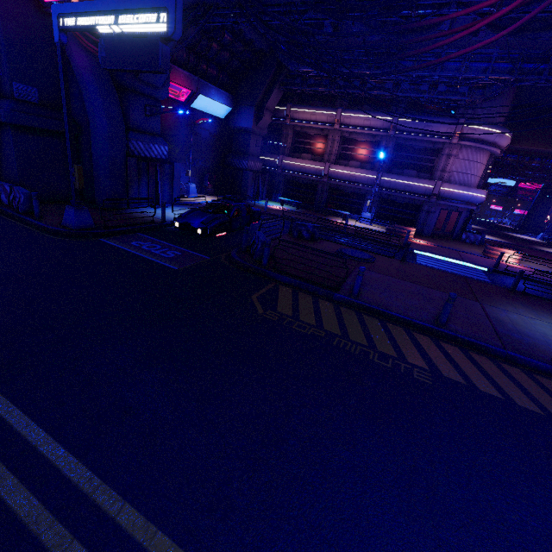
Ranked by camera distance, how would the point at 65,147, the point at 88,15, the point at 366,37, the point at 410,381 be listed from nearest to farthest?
the point at 410,381
the point at 88,15
the point at 65,147
the point at 366,37

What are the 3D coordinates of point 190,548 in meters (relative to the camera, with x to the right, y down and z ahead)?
(-0.92, 2.90, 2.95)

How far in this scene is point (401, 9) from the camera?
7801mm

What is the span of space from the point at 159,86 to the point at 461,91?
19980mm

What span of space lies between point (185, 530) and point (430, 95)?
85.5 feet

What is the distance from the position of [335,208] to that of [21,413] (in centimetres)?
2797

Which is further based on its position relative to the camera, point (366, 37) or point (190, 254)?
point (366, 37)

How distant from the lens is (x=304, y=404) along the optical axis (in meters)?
5.02

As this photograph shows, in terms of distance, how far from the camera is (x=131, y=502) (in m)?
3.23

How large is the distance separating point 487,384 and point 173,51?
14.6 meters

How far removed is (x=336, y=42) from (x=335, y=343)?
76.4 feet

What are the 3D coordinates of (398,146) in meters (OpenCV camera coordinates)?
(10.94, -11.63, 24.73)

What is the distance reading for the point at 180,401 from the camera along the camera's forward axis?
4633mm

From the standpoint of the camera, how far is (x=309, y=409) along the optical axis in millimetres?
4930

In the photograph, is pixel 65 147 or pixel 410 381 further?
pixel 65 147

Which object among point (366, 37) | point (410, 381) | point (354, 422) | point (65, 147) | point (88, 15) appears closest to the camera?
point (354, 422)

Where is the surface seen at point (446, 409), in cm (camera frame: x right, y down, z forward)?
(339, 265, 550)

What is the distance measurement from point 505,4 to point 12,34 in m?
18.9

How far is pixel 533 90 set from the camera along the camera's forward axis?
2250 cm

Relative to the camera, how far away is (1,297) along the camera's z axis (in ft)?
21.3

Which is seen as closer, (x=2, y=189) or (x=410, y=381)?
(x=410, y=381)

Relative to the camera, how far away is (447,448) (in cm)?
465

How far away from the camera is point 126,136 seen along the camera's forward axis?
50.5 feet
